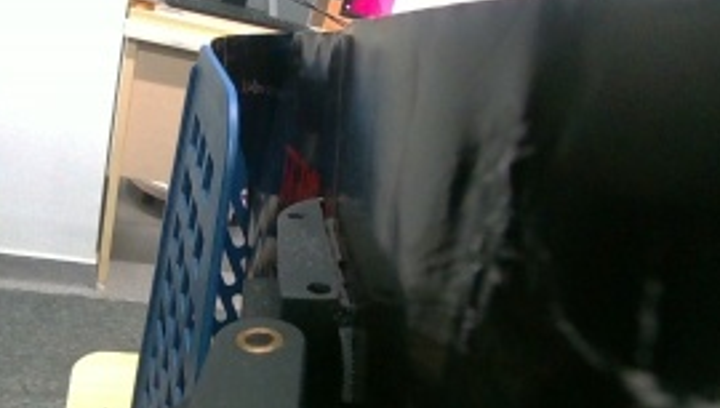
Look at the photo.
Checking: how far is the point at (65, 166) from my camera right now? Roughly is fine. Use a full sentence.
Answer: The estimated depth of the point at (65, 166) from the camera is 1.4 meters.
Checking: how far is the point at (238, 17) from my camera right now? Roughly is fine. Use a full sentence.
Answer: The estimated depth of the point at (238, 17) from the camera is 1.6 meters.
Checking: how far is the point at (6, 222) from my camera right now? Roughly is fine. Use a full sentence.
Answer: The estimated depth of the point at (6, 222) from the camera is 1.4 meters.
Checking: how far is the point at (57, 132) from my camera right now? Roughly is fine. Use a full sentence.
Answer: The estimated depth of the point at (57, 132) from the camera is 1.3 meters.
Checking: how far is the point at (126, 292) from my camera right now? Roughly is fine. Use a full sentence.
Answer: The estimated depth of the point at (126, 292) from the camera is 1.5 meters.
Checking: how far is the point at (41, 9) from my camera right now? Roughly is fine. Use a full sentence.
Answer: The estimated depth of the point at (41, 9) from the camera is 1.2 meters.
